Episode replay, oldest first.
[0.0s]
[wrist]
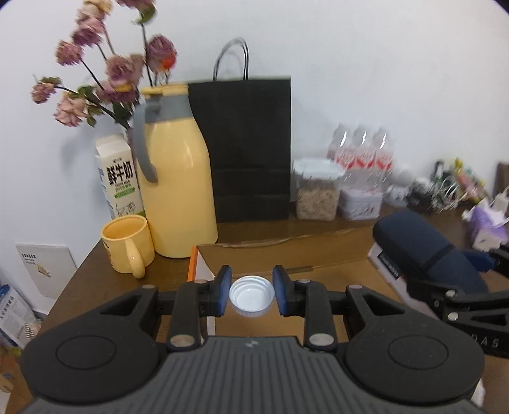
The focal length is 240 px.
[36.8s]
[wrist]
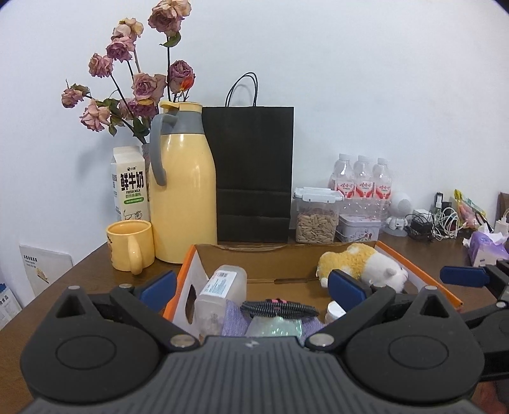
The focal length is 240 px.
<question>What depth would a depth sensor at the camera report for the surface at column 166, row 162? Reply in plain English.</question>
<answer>Roughly 39.7 centimetres from the viewpoint.</answer>
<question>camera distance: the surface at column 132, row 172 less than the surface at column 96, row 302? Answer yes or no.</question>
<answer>No</answer>
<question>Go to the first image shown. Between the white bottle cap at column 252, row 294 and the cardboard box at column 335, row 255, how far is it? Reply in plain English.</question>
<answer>That's roughly 30.5 centimetres.</answer>
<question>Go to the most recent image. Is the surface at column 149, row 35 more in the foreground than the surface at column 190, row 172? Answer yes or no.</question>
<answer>No</answer>
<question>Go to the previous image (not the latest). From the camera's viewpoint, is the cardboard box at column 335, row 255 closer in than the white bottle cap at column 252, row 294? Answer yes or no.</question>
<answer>No</answer>
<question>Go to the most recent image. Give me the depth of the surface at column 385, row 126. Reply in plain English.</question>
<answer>I'd estimate 61.1 centimetres.</answer>
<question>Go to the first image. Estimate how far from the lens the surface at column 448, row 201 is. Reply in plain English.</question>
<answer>About 58.8 centimetres.</answer>
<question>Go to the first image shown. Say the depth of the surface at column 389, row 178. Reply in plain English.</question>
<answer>Maybe 61.3 centimetres.</answer>
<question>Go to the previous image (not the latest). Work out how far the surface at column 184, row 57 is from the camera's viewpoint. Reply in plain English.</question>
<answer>48.9 centimetres.</answer>
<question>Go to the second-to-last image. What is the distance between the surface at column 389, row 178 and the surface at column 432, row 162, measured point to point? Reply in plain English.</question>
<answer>About 22.9 centimetres.</answer>
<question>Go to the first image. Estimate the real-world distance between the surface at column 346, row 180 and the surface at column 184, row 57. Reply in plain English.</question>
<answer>Estimated: 53.4 centimetres.</answer>
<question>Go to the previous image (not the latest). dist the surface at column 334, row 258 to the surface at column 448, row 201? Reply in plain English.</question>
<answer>They're about 54.6 centimetres apart.</answer>
